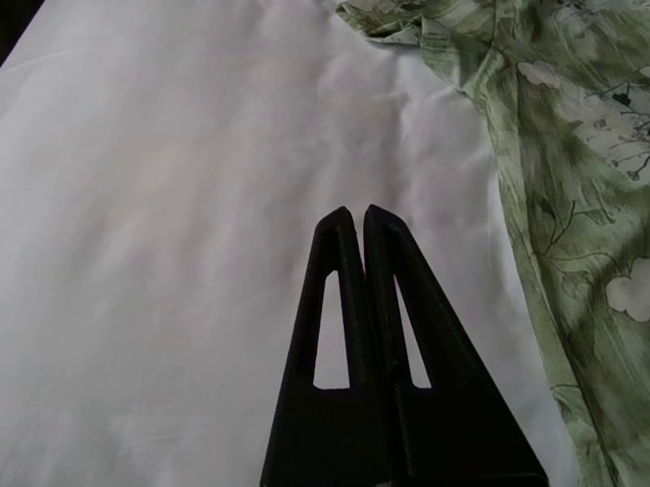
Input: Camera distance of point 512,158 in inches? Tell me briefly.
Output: Roughly 15.3 inches.
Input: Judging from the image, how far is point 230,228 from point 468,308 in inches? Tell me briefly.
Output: Estimated: 6.2 inches.
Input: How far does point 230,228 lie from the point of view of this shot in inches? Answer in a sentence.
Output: It's 13.7 inches away.
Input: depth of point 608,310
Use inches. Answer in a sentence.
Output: I'd say 12.7 inches.
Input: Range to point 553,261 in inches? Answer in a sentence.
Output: Its depth is about 13.6 inches.
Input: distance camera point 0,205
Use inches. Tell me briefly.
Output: Around 13.7 inches.
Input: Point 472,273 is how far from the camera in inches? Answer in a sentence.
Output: Its depth is about 13.6 inches.
